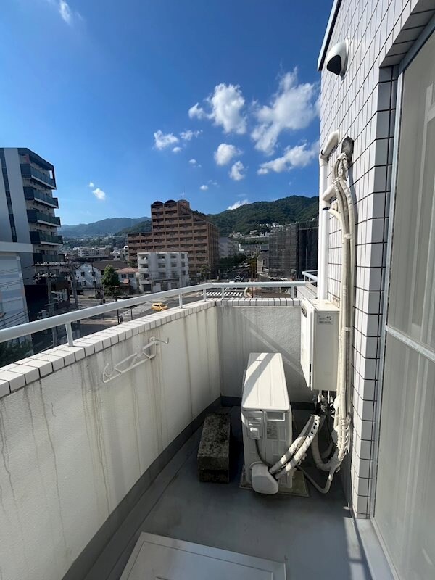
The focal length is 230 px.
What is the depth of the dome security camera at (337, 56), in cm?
195.0
